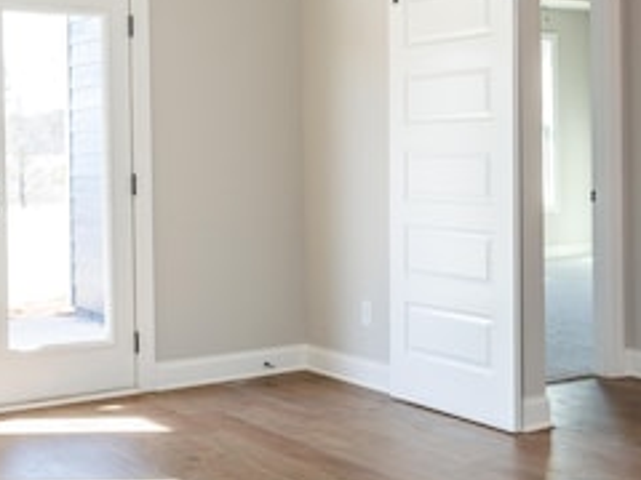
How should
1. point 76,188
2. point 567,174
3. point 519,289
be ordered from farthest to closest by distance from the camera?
point 567,174, point 76,188, point 519,289

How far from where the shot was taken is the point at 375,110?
5611 mm

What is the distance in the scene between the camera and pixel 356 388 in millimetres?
5738

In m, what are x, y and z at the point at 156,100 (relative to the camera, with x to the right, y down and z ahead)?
(-0.86, -0.74, 5.73)

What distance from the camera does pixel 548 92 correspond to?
12.0 metres

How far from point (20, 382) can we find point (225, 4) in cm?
224

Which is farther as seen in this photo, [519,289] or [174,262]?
[174,262]

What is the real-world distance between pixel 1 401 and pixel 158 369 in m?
0.80

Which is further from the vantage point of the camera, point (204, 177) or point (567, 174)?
point (567, 174)

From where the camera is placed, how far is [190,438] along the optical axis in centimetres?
481

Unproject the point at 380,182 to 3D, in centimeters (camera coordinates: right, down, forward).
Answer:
(32, -30, 561)

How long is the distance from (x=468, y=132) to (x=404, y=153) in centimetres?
51

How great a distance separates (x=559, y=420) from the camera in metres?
4.90

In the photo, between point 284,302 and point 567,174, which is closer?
point 284,302

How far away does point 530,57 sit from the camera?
15.1ft

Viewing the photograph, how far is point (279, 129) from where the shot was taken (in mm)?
6138

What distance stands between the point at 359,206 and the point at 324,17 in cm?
109

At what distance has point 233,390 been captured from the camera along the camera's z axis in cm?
575

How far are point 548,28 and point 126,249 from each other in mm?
7665

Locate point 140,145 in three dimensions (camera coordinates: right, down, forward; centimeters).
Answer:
(-93, -50, 570)

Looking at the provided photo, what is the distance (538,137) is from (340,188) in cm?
155

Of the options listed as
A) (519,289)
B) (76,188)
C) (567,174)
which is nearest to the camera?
(519,289)

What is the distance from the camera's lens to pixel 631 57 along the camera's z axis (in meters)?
5.75
